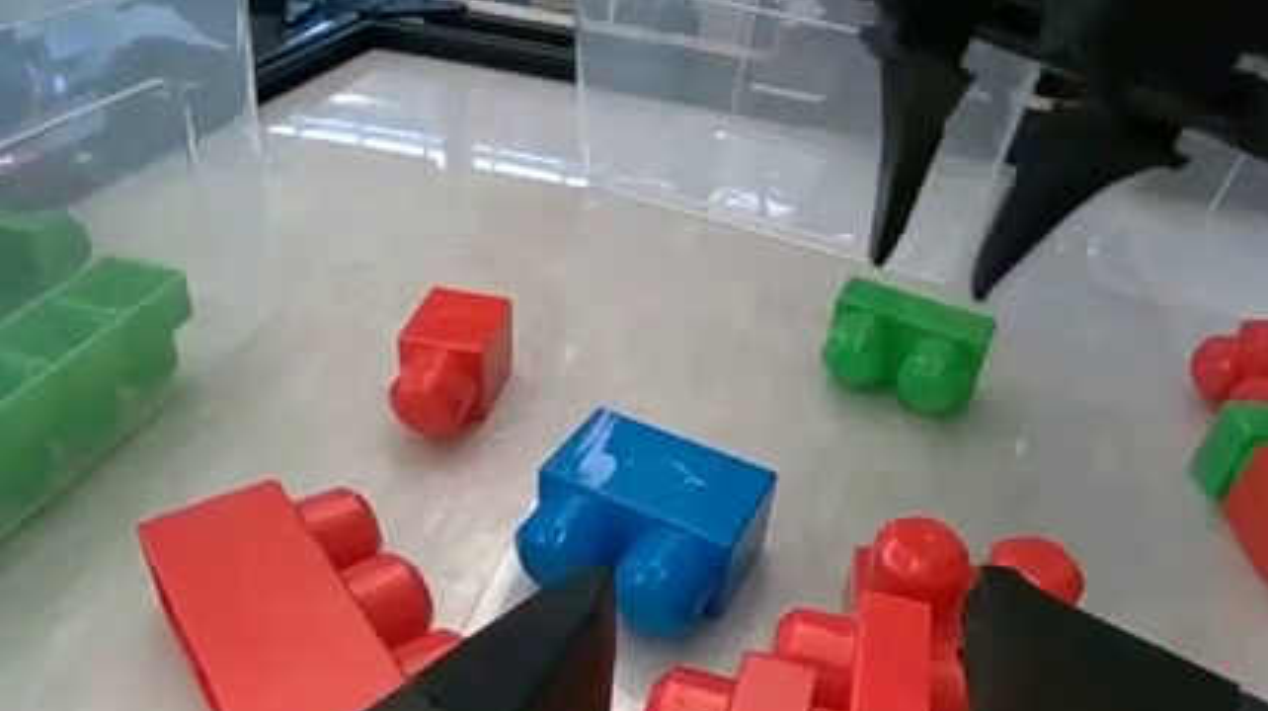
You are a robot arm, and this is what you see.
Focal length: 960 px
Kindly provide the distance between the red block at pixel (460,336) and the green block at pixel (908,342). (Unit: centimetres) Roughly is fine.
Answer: 17 cm.
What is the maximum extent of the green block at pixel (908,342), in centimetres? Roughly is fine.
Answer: 6 cm.
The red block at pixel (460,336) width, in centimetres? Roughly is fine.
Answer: 4 cm.
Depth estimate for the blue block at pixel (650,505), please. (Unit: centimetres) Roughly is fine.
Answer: 28 cm.
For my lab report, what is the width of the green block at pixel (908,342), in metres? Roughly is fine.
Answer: 0.04 m.
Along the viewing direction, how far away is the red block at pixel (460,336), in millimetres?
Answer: 339 mm.
